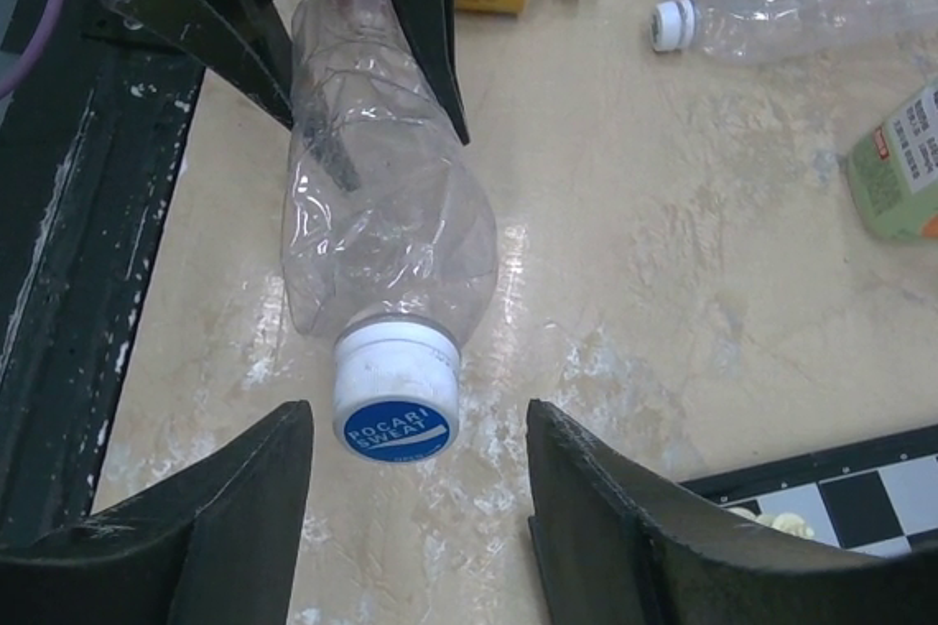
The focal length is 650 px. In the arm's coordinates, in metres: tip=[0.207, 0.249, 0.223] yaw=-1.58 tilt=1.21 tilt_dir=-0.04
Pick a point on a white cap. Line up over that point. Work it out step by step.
White cap: at (395, 365)
Where the gripper would land: (418, 416)
Error right in the image ≈ -0.005 m
Error up in the image ≈ 0.009 m
Image right, in the arm's axes = (cos(yaw), sin(yaw)) = (cos(-1.58), sin(-1.58)) = (-0.009, -1.000)
Image up, in the arm's axes = (-sin(yaw), cos(yaw)) = (1.000, -0.009)
Move = error right × image right + error up × image up = -0.005 × (-0.009, -1.000) + 0.009 × (1.000, -0.009) = (0.009, 0.005) m
Target = tip + move = (0.207, 0.249) + (0.009, 0.005) = (0.216, 0.254) m
Distance to move = √(0.009² + 0.005²) = 0.010 m
Lined up already (within 0.02 m)? 0.010 < 0.02, so yes
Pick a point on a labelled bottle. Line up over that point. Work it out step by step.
Labelled bottle: at (387, 217)
Where the gripper would land: (418, 416)
Error right in the image ≈ -0.007 m
Error up in the image ≈ 0.054 m
Image right, in the arm's axes = (cos(yaw), sin(yaw)) = (cos(-1.58), sin(-1.58)) = (-0.009, -1.000)
Image up, in the arm's axes = (-sin(yaw), cos(yaw)) = (1.000, -0.009)
Move = error right × image right + error up × image up = -0.007 × (-0.009, -1.000) + 0.054 × (1.000, -0.009) = (0.054, 0.007) m
Target = tip + move = (0.207, 0.249) + (0.054, 0.007) = (0.261, 0.256) m
Distance to move = √(0.054² + 0.007²) = 0.054 m
Lined up already (within 0.02 m)? 0.054 ≥ 0.02, so no
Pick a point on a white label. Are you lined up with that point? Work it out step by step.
White label: at (914, 124)
Where the gripper would land: (418, 416)
Error right in the image ≈ 0.295 m
Error up in the image ≈ 0.204 m
Image right, in the arm's axes = (cos(yaw), sin(yaw)) = (cos(-1.58), sin(-1.58)) = (-0.009, -1.000)
Image up, in the arm's axes = (-sin(yaw), cos(yaw)) = (1.000, -0.009)
Move = error right × image right + error up × image up = 0.295 × (-0.009, -1.000) + 0.204 × (1.000, -0.009) = (0.201, -0.297) m
Target = tip + move = (0.207, 0.249) + (0.201, -0.297) = (0.408, -0.048) m
Distance to move = √(0.201² + (-0.297)²) = 0.359 m
Lined up (within 0.02 m)? 0.359 ≥ 0.02, so no
